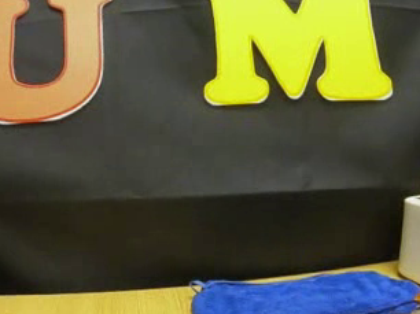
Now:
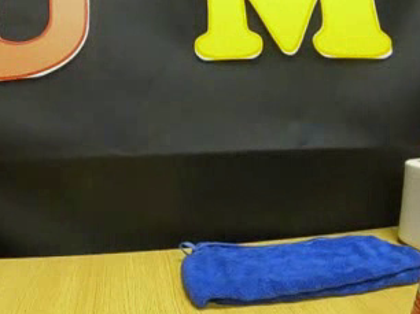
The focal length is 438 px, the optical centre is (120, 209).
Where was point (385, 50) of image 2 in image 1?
[385, 91]
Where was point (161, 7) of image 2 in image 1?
[172, 52]
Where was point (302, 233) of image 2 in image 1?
[306, 270]
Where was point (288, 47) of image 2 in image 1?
[293, 91]
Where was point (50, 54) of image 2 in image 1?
[65, 97]
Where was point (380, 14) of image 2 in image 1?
[381, 55]
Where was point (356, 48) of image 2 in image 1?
[358, 90]
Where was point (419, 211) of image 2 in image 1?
[417, 246]
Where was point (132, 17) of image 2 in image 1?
[144, 62]
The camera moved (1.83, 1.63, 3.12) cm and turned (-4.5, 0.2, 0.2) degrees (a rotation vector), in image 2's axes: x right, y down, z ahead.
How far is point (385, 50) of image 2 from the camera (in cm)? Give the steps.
In image 1: (385, 91)
Lens distortion: too large to triangulate
Depth by eye ≈ 60.3 cm
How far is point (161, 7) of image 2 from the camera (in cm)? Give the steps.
In image 1: (172, 52)
Lens distortion: too large to triangulate
Depth by eye ≈ 64.2 cm
